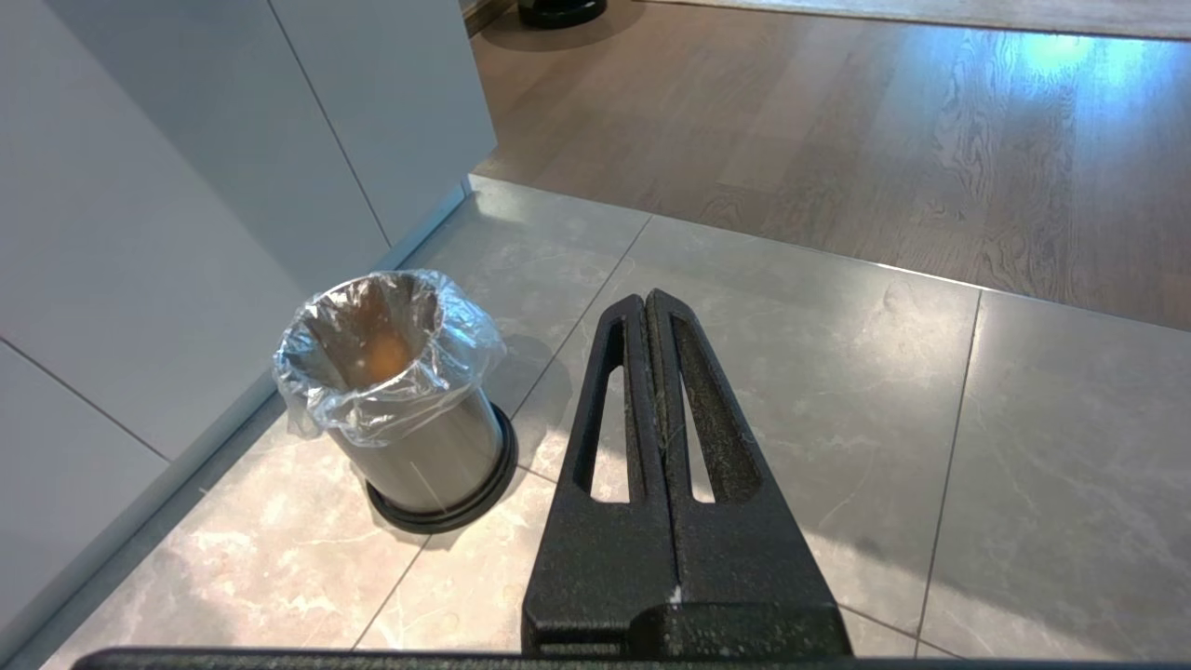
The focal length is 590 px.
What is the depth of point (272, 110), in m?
0.800
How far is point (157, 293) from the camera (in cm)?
74.8
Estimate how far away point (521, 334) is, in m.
1.028
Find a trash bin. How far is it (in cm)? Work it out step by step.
Position in the image: (391, 350)
Opposite edges: (311, 300), (508, 483)
Span in pixels = √((508 − 311)² + (483 − 300)²) = 269 px
True span ≈ 36.0 cm
Distance from the camera = focal length × true span ÷ span in pixels = 590 × 36.0 ÷ 269 = 79.0 cm
